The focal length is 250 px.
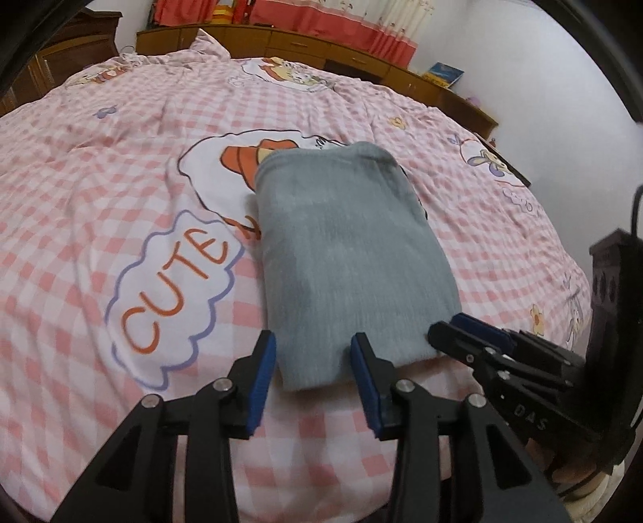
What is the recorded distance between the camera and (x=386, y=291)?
0.152 metres

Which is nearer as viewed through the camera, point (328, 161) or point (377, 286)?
point (377, 286)

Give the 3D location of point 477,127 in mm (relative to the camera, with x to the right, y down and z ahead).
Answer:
(1521, -1351, 1565)

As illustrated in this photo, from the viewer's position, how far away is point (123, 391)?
9.5 centimetres

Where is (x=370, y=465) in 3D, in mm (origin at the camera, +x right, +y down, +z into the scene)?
(38, 123, 121)

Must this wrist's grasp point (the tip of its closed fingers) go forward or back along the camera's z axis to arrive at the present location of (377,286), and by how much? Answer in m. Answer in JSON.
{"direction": "forward", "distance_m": 0.021}

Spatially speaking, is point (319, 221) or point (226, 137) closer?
point (319, 221)

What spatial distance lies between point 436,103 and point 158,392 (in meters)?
2.669

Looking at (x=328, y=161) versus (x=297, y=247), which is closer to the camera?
(x=297, y=247)

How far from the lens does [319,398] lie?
135 millimetres

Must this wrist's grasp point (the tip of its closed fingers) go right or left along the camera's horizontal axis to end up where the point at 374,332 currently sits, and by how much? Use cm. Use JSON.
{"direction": "right", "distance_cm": 3.5}

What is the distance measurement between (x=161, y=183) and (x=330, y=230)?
173mm

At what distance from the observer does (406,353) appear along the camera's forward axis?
0.432ft

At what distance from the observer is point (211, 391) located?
2.83 inches

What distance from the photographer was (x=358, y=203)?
0.627 feet

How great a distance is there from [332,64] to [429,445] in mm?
2464

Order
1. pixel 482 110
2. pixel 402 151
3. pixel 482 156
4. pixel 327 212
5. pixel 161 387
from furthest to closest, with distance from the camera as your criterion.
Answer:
1. pixel 482 110
2. pixel 482 156
3. pixel 402 151
4. pixel 327 212
5. pixel 161 387

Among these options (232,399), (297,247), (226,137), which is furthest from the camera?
(226,137)

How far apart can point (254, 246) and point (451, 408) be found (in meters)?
0.161

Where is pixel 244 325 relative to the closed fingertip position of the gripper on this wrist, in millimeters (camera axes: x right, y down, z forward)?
(-39, -5, 10)

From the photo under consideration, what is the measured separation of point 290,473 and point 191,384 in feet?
0.250

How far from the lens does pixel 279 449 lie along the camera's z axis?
0.113 meters

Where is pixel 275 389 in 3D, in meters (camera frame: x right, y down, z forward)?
(-0.021, 0.066, 0.131)

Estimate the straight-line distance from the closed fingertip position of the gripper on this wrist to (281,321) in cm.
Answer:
1.9

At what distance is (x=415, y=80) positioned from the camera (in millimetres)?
1640

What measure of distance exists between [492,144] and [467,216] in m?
2.086

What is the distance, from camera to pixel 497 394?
0.080 meters
